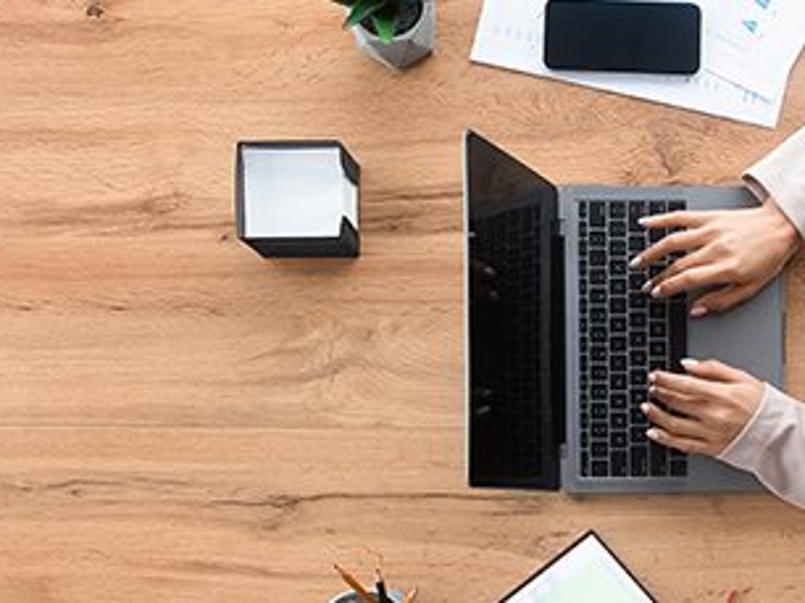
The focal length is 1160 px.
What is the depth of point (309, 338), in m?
1.125
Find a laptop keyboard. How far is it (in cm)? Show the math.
Location: (624, 340)
Edge pixels: (622, 201), (624, 475)
Size in pixels = sqrt((624 - 622)**2 + (475 - 201)**2) = 274 px
True size ~ 26.0 cm
Distance = focal length * true size / size in pixels = 1160 * 26.0 / 274 = 110.1 cm
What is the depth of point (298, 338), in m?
1.125
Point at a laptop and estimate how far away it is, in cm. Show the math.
Location: (587, 333)
Edge pixels: (474, 132), (651, 491)
Size in pixels = sqrt((651 - 474)**2 + (491 - 132)**2) = 400 px
True size ~ 37.8 cm
Distance = focal length * true size / size in pixels = 1160 * 37.8 / 400 = 109.6 cm
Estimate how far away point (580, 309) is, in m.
1.102
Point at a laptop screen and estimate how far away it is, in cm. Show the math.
Location: (511, 319)
Edge pixels: (498, 148), (519, 485)
Size in pixels = sqrt((519 - 498)**2 + (485 - 148)**2) = 338 px
True size ~ 30.0 cm
Distance = focal length * true size / size in pixels = 1160 * 30.0 / 338 = 103.0 cm
